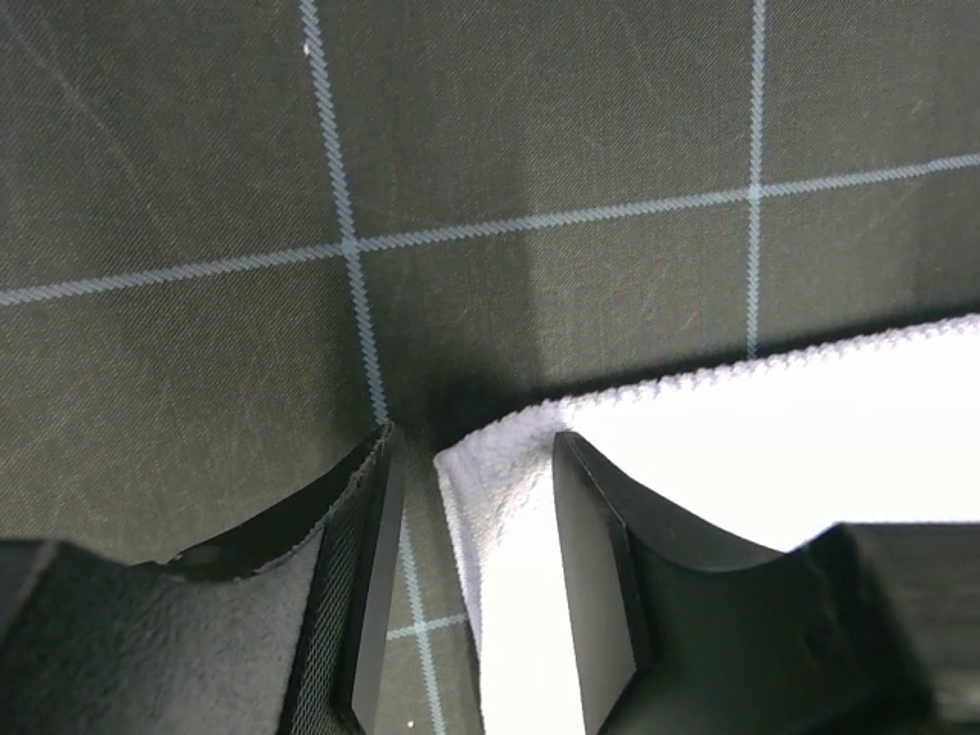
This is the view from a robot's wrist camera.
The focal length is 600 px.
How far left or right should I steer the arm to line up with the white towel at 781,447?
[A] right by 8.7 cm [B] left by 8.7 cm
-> [A]
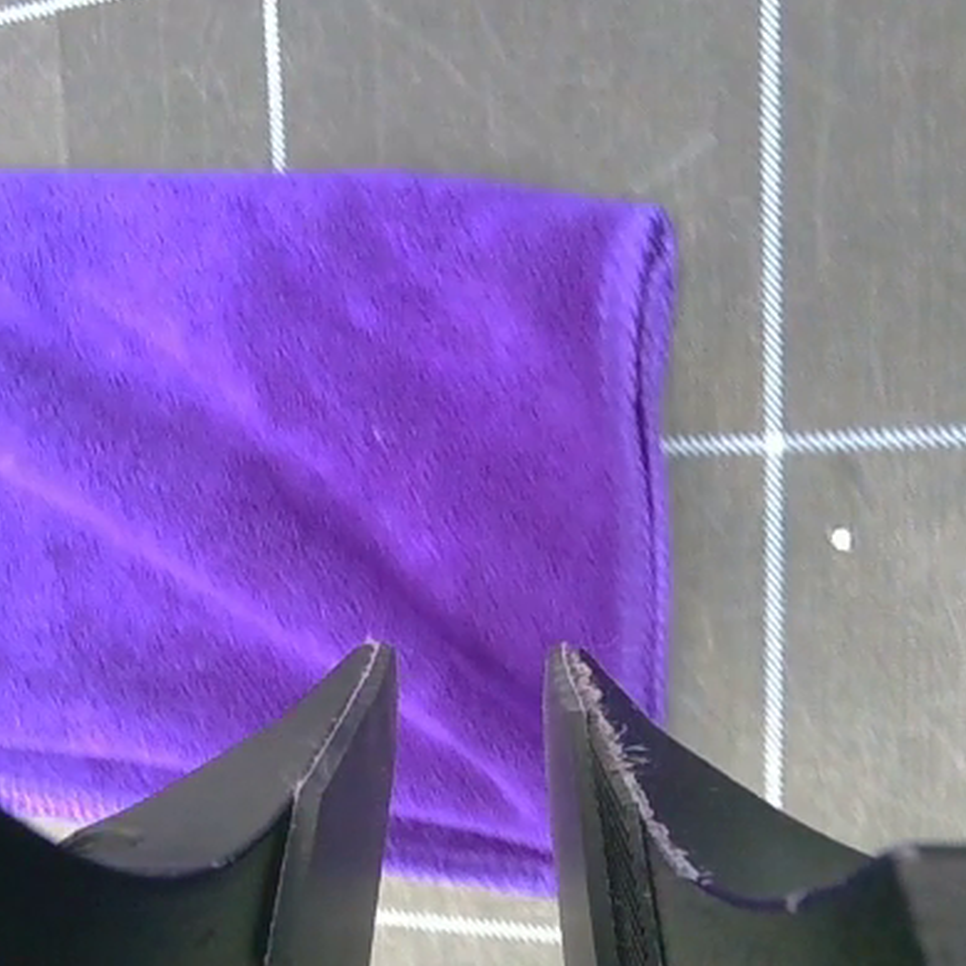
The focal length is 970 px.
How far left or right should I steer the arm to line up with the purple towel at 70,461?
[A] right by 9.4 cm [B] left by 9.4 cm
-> [B]
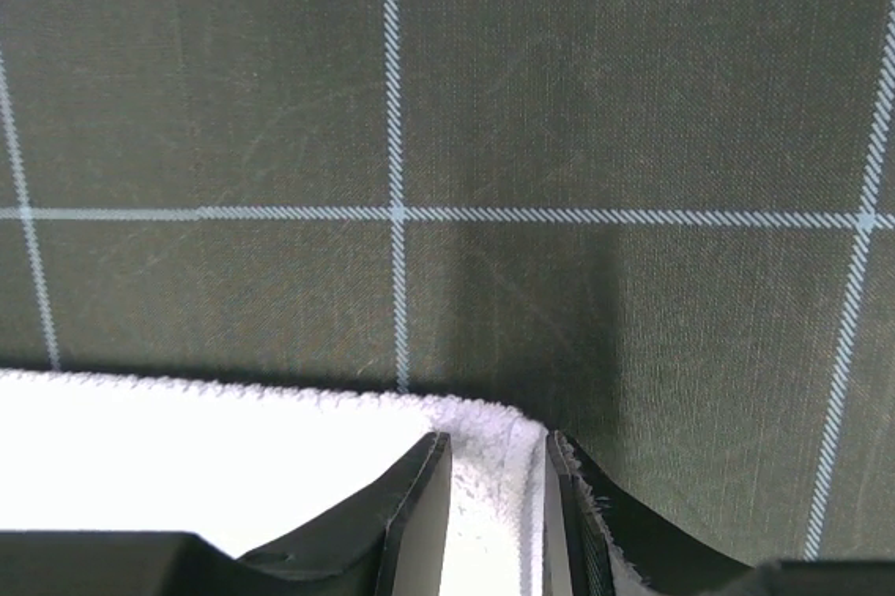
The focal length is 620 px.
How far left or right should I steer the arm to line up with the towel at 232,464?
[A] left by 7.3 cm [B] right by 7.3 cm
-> [A]
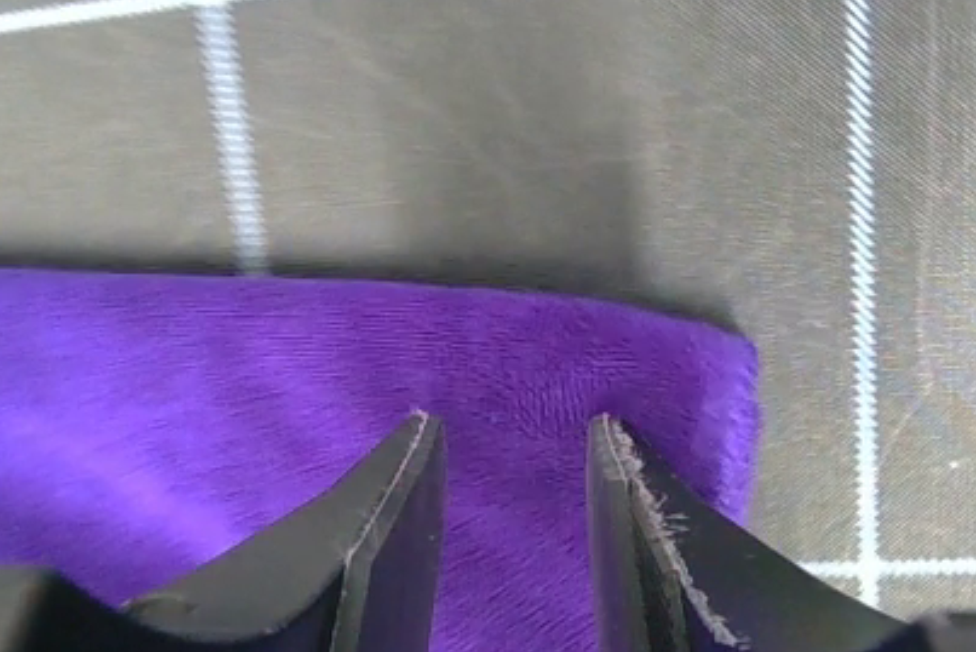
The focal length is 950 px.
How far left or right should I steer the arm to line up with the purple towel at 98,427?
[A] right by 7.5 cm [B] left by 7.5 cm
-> [B]
